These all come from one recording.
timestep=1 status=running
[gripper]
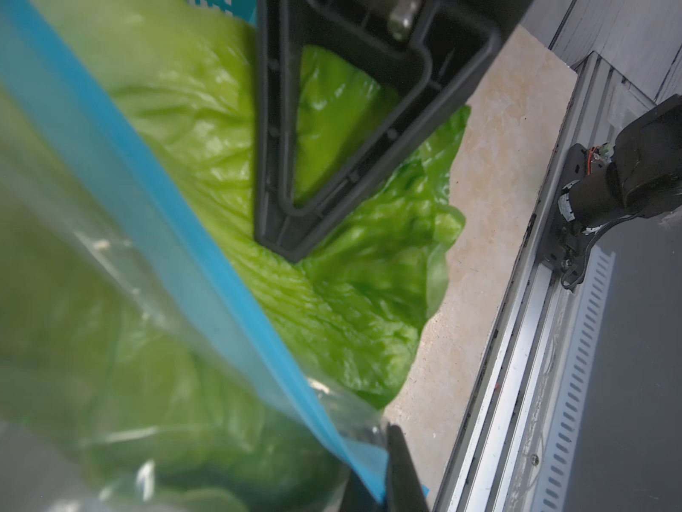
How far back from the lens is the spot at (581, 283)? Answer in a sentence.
The photo places the spot at (581, 283) at a depth of 13.0 inches.
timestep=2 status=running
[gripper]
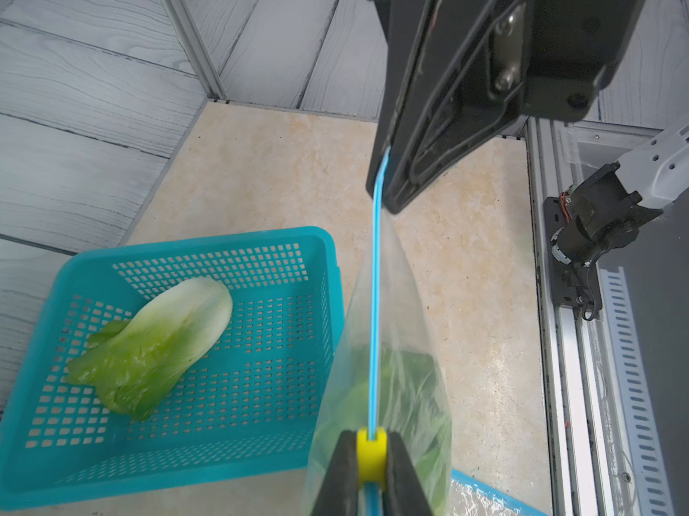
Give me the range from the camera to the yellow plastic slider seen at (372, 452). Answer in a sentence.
Seen from the camera, the yellow plastic slider seen at (372, 452) lies at a depth of 3.0 inches.
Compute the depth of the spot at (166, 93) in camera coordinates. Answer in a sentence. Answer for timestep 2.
The spot at (166, 93) sits 22.8 inches from the camera.
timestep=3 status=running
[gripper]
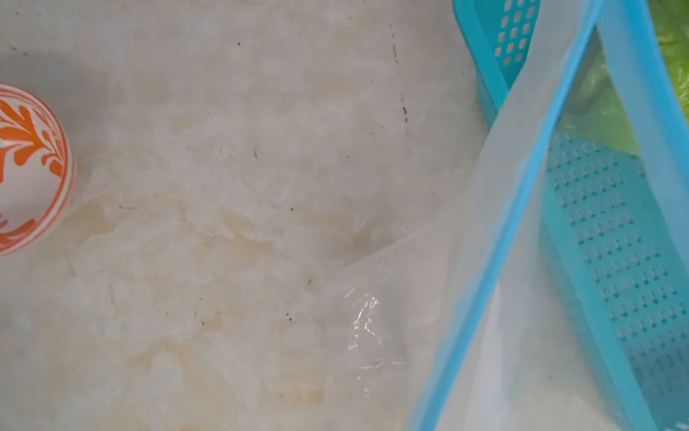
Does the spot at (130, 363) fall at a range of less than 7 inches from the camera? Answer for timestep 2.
Nope
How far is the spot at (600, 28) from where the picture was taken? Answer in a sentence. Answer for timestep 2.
The estimated depth of the spot at (600, 28) from the camera is 3.8 inches.
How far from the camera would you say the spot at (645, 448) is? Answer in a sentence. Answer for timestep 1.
From the lens, the spot at (645, 448) is about 11.4 inches away.
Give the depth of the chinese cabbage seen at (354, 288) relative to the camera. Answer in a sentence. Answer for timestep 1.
Measured from the camera, the chinese cabbage seen at (354, 288) is 3.5 inches away.
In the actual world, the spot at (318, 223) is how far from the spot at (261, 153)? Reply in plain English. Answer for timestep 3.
Straight-line distance, the spot at (318, 223) to the spot at (261, 153): 2.7 inches.
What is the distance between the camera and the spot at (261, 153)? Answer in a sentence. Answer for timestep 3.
Relative to the camera, the spot at (261, 153) sits at a depth of 15.7 inches.
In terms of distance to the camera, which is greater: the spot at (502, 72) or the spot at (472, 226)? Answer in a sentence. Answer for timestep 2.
Comparing how far the spot at (502, 72) and the spot at (472, 226) are from the camera, the farther is the spot at (472, 226).
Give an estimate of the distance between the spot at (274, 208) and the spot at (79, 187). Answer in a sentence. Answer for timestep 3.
As the crow flies, the spot at (274, 208) to the spot at (79, 187) is 5.9 inches.
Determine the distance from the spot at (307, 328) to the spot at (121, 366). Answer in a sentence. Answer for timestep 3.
A straight line from the spot at (307, 328) to the spot at (121, 366) would be 5.2 inches long.
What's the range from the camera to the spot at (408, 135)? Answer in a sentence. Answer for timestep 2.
The depth of the spot at (408, 135) is 3.8 inches.
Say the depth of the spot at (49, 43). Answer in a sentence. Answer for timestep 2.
Along the camera's viewing axis, the spot at (49, 43) is 16.6 inches out.
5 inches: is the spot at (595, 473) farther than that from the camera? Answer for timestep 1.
Yep
